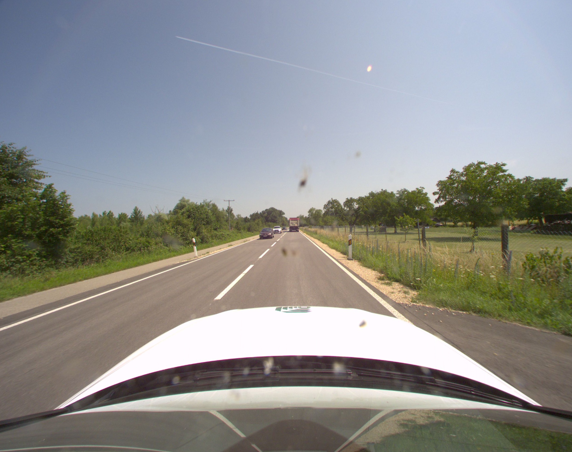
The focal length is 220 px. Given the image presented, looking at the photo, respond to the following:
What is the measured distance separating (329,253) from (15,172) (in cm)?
1531

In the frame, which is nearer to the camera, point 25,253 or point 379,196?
point 25,253

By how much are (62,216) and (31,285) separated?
11.2 feet

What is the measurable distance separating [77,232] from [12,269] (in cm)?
214

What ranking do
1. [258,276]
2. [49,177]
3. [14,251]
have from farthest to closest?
[49,177] → [14,251] → [258,276]

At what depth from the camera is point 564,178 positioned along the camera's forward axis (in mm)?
30716

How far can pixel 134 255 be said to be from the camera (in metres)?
12.9

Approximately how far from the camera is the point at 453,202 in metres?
24.9

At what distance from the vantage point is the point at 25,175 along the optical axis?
10.8 m

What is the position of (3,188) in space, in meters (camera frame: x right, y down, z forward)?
(-11.98, -1.59, 9.40)

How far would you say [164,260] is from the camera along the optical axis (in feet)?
45.8

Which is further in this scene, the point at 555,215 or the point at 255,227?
the point at 255,227

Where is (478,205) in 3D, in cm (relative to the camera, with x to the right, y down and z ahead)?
(2090, -220, 2296)

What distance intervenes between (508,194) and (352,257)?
79.0 ft

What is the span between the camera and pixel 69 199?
31.1 feet

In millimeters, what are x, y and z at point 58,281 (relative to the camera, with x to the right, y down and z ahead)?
(-8193, 1980, 7953)

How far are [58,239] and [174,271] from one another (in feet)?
17.4

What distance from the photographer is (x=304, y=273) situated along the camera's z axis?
6.96 meters

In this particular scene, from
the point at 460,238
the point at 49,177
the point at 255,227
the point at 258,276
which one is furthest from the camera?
the point at 255,227

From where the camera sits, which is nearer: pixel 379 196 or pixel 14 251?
pixel 14 251

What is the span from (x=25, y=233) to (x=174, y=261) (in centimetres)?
581

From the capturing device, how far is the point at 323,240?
21.8 m

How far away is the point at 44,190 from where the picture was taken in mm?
9746
